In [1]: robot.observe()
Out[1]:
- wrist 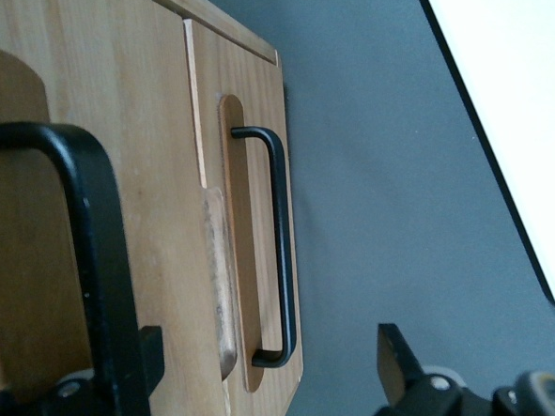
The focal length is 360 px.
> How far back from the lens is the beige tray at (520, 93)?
Roughly 28.6 centimetres.
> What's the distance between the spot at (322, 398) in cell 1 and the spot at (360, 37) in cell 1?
Roughly 38.1 centimetres.
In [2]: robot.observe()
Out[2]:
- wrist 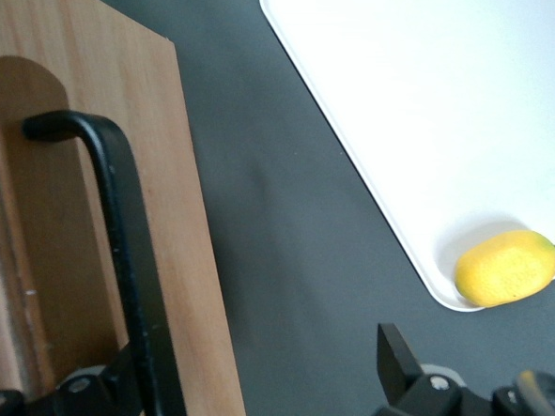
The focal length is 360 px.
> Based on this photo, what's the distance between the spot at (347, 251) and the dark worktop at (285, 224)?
Roughly 7.2 centimetres.
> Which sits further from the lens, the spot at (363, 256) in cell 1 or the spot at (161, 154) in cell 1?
The spot at (363, 256) in cell 1.
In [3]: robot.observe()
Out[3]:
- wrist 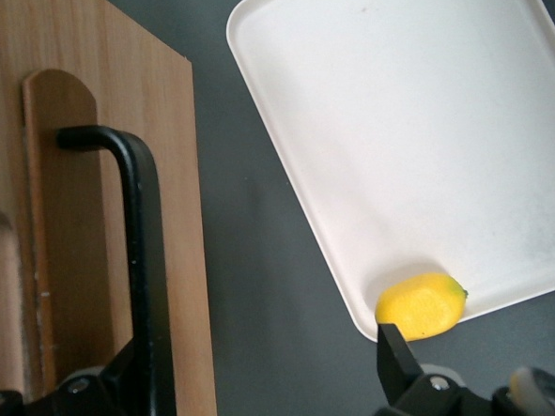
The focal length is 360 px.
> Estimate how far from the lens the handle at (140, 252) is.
Roughly 11.7 centimetres.
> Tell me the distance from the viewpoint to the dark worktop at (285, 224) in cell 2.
Roughly 39.2 centimetres.
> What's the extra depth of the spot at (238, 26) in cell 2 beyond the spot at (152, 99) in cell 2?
Roughly 17.3 centimetres.
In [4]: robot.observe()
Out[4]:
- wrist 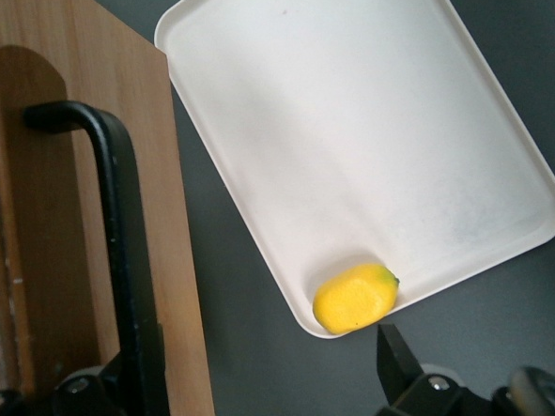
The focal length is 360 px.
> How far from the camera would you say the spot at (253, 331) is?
Roughly 39.3 centimetres.
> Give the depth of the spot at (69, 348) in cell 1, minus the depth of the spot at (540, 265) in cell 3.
-19.9 centimetres.
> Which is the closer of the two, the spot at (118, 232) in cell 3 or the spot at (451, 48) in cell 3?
The spot at (118, 232) in cell 3.
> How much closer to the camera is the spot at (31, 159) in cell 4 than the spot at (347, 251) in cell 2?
24.7 centimetres.
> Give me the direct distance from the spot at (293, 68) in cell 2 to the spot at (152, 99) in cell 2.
Roughly 19.9 centimetres.
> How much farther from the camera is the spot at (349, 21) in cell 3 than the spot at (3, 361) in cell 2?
24.7 centimetres.
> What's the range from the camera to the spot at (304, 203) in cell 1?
Roughly 37.3 centimetres.
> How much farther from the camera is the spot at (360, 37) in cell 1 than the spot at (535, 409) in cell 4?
24.1 centimetres.
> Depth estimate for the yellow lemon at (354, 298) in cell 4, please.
Roughly 31.8 centimetres.
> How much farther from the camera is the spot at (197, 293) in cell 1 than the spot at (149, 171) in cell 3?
7.9 centimetres.
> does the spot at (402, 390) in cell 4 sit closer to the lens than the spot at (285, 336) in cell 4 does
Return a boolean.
True
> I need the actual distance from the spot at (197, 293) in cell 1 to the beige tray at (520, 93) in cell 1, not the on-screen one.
Roughly 29.4 centimetres.
